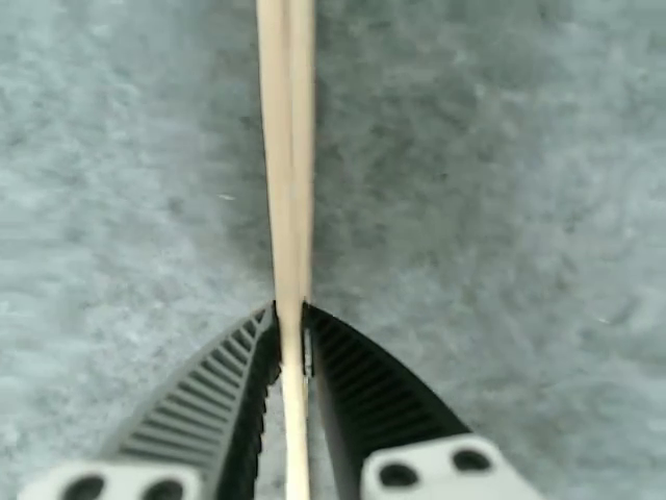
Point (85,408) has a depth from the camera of 144 millimeters.
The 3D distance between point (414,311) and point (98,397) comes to 98 millimeters.
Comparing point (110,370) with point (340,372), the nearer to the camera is point (340,372).
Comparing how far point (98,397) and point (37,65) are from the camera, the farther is point (98,397).
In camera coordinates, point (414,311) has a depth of 134 millimeters.
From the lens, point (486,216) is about 124 millimeters away.
